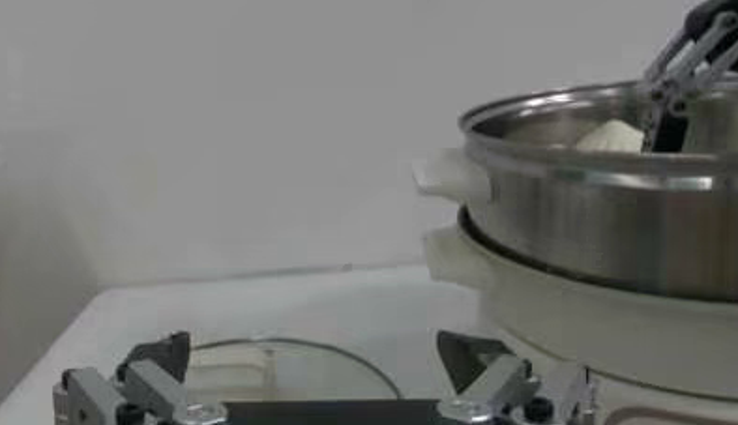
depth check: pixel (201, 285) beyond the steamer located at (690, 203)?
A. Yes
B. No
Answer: A
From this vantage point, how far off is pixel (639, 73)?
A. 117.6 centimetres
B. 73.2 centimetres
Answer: B
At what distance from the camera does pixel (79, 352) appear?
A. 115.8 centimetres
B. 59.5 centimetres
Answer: B
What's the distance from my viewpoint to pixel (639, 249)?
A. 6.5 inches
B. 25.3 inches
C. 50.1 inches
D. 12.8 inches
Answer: D
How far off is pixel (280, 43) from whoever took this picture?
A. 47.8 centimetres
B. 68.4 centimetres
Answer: B
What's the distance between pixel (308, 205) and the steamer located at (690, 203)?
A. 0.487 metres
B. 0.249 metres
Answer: A
